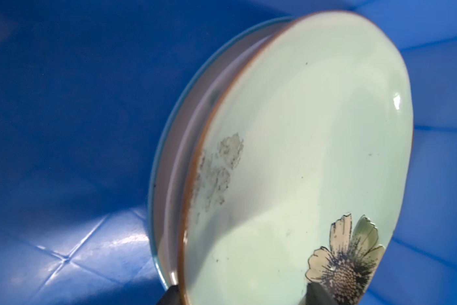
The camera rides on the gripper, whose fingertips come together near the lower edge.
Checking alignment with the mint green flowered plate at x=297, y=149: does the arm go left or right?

right

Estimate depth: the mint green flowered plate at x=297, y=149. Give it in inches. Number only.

5

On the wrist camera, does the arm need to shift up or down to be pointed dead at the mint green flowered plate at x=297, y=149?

up

